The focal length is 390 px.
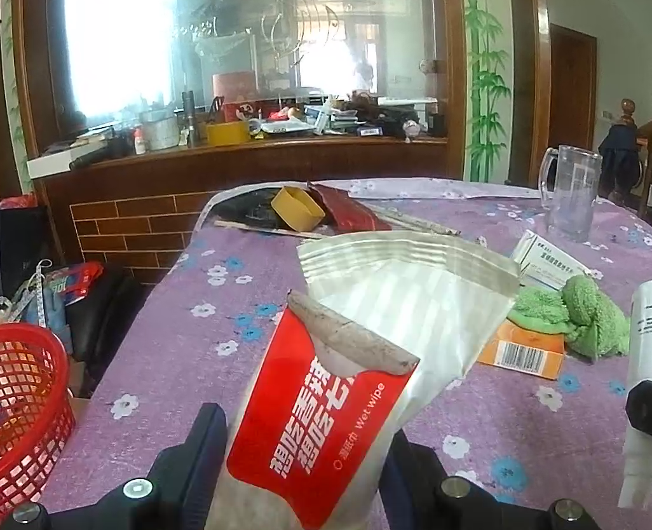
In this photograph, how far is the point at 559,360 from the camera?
26.0 centimetres

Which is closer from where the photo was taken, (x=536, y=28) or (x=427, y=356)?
(x=427, y=356)

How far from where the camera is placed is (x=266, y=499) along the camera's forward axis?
0.094 meters

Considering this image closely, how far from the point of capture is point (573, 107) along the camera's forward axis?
12.371ft

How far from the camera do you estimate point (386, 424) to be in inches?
3.46

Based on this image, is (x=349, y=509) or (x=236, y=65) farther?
(x=236, y=65)

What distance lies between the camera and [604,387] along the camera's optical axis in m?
0.254

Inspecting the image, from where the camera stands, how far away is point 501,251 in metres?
0.497

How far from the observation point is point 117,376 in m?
0.273

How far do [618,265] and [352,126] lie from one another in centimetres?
67.9

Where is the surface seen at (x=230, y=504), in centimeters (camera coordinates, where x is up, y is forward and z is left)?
(-6.9, 9.6, 2.7)

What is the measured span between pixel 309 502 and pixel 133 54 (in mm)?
1302

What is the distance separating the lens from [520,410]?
24.2 centimetres

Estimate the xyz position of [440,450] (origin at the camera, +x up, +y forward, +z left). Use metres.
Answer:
(-0.113, 0.216, -0.073)

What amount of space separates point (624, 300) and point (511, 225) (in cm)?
24.6

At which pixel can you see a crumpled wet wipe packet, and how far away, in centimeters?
(332, 396), 9.3 centimeters

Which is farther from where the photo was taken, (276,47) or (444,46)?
(276,47)

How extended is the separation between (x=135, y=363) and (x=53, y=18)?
1.336m
